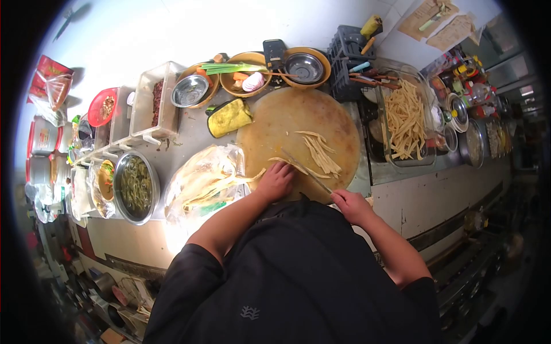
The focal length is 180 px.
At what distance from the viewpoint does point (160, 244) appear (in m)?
1.214

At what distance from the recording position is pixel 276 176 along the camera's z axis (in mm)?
517

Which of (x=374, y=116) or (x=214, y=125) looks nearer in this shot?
(x=374, y=116)

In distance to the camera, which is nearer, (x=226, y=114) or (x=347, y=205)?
(x=347, y=205)

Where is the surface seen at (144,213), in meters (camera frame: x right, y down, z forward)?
(-0.549, 0.166, 0.517)

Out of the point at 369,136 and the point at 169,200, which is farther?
the point at 369,136

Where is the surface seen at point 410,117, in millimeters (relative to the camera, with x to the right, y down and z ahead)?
(398, -169, 437)

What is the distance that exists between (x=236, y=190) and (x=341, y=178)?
14.26 inches

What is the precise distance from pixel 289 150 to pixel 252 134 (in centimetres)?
13.7

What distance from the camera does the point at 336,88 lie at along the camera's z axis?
0.555m

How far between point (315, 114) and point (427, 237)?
6.622ft

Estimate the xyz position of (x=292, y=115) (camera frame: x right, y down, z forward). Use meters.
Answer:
(0.027, -0.189, 0.584)

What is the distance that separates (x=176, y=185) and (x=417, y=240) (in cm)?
211.8

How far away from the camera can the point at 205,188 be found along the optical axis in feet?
1.845

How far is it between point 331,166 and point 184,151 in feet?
1.774

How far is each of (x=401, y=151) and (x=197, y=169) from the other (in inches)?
25.74

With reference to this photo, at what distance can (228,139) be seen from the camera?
595 millimetres

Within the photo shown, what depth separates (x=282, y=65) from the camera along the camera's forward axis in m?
0.530

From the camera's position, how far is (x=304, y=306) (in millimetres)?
172

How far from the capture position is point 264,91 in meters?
0.604

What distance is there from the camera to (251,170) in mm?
583
